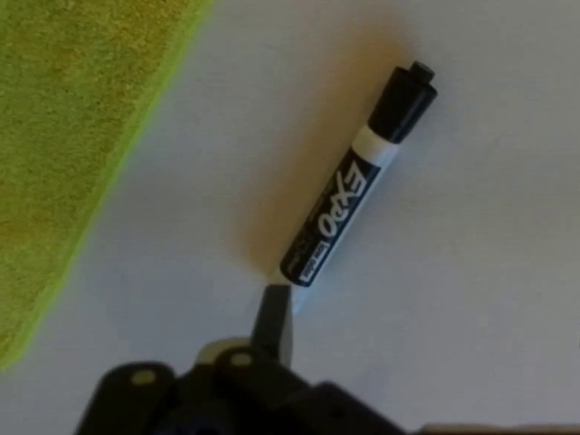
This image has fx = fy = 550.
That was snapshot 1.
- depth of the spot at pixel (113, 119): 0.24m
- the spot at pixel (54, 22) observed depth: 0.23m
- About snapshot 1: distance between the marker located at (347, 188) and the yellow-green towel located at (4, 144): 0.16m
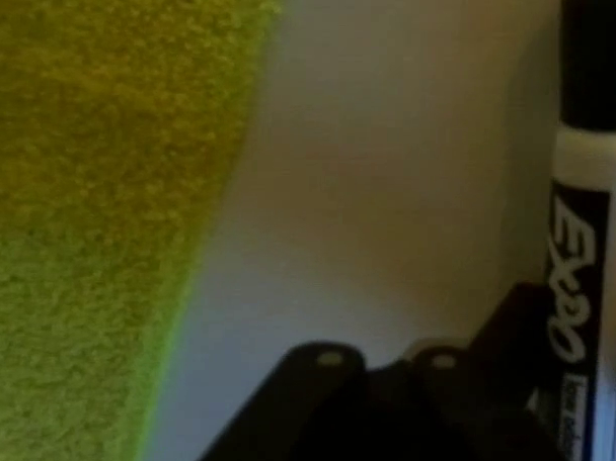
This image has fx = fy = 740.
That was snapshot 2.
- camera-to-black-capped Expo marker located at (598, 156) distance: 0.13m
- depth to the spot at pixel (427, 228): 0.16m
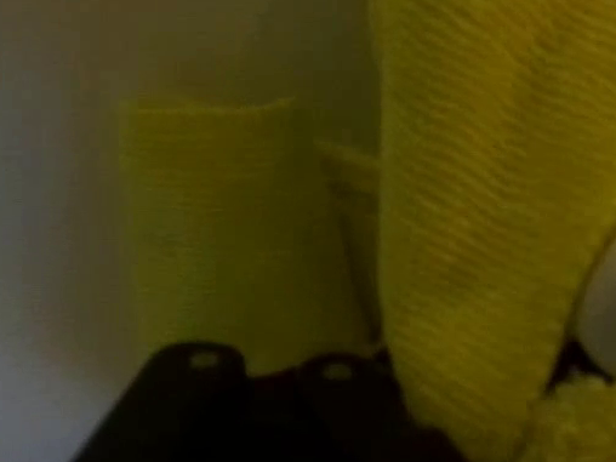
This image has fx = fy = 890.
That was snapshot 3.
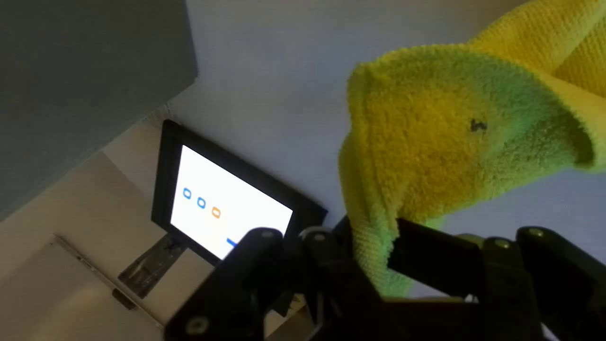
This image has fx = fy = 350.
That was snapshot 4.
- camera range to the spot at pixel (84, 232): 1.96m
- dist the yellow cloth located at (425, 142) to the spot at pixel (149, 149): 0.69m
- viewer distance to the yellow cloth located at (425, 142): 0.14m
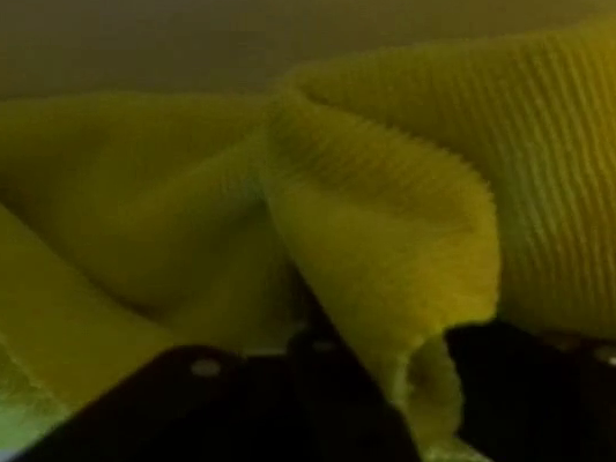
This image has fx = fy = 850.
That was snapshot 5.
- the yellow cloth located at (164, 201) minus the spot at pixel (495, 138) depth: 0.03m
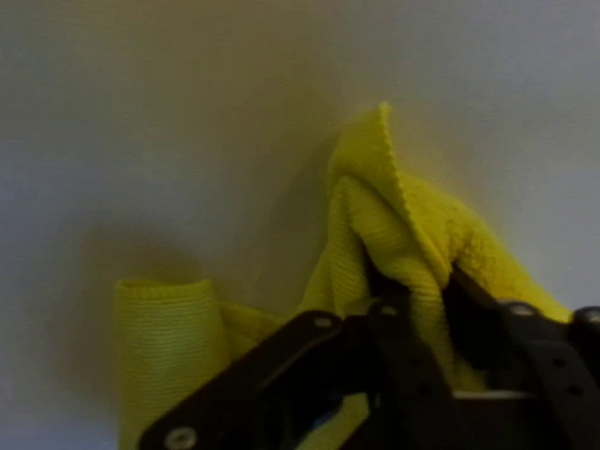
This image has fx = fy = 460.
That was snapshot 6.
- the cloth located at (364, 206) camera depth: 0.15m
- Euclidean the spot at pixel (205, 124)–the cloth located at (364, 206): 0.06m
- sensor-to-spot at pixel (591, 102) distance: 0.16m
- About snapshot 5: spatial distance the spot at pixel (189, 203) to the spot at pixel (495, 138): 0.06m
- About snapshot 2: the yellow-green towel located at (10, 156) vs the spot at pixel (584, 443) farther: The yellow-green towel located at (10, 156)
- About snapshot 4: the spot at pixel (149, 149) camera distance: 0.72m
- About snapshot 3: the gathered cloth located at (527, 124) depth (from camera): 0.13m
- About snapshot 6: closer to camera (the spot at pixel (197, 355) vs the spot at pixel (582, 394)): The spot at pixel (582, 394)
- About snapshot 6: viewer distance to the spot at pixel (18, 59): 0.15m
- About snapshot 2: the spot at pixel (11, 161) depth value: 0.16m
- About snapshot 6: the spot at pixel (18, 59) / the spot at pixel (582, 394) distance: 0.18m
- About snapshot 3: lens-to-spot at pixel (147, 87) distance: 0.17m
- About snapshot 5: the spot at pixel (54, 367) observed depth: 0.17m
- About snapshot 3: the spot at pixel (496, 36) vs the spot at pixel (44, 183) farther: The spot at pixel (44, 183)
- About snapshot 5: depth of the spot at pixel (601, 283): 0.14m
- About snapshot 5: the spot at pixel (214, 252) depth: 0.17m
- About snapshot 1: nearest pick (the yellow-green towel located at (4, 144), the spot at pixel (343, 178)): The spot at pixel (343, 178)
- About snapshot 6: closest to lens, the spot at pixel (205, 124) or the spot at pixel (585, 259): The spot at pixel (205, 124)
